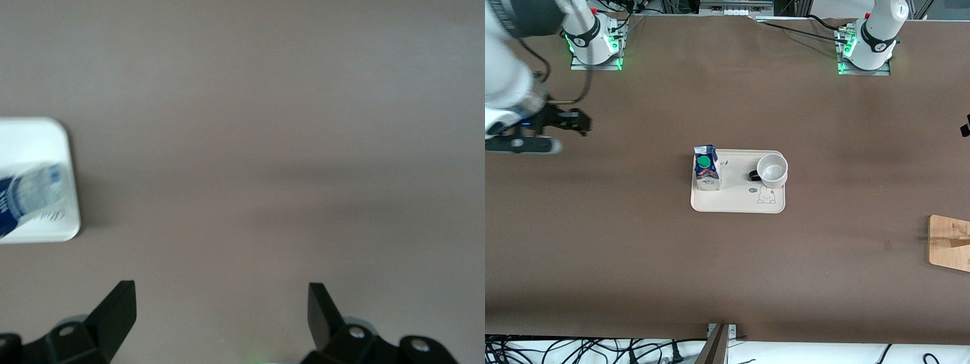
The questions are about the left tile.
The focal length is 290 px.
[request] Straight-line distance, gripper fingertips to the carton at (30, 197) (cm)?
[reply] 39.9 cm
